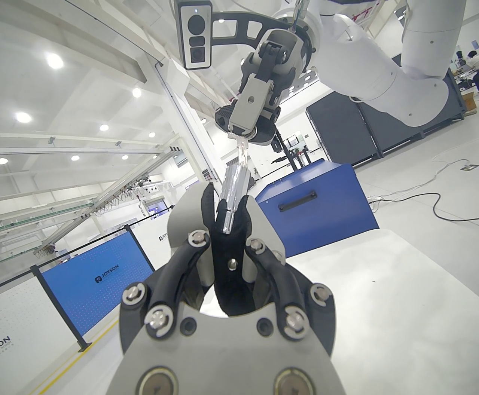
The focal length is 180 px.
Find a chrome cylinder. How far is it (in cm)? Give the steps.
Pixel: (232, 186)
Opposite edges: (220, 196), (240, 200)
Size in the image = √((240 - 220)² + (200 - 196)²) = 20 px
Actual size ≈ 1.5 cm
Depth = focal length × actual size / size in the image = 180 × 1.5 / 20 = 13.5 cm
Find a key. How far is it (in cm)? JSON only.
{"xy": [242, 150], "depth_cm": 15.0}
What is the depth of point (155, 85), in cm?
419.8
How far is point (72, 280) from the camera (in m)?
2.283
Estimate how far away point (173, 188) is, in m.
7.793
